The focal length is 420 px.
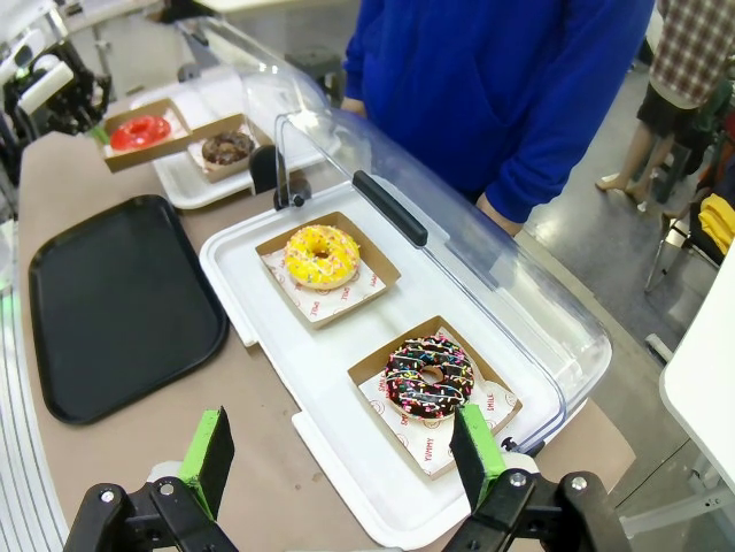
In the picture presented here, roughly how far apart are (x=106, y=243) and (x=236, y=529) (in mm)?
462

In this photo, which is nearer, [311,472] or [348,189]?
[311,472]

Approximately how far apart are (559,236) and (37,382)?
82.00 inches

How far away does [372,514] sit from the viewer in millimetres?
343

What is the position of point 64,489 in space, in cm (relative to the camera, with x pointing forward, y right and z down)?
(33.4, -33.8, 22.8)

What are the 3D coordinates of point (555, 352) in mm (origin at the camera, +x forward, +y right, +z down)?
(287, 140, 51)

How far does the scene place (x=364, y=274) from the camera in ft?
1.751

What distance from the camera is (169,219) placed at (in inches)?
23.21

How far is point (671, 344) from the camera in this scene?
1.512 meters

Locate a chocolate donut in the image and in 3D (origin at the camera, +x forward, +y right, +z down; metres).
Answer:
(226, 148), at (0.659, -0.242, -0.231)

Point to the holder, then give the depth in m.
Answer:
(116, 153), 0.487 m

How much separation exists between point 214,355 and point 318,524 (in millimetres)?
224

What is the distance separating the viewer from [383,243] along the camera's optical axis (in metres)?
0.576

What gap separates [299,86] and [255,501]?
47.8 centimetres

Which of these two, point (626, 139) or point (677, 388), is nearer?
point (677, 388)

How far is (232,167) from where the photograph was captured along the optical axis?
0.640m

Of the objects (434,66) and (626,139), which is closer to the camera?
(434,66)

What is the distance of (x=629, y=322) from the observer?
5.195ft

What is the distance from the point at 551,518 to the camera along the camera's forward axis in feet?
0.272
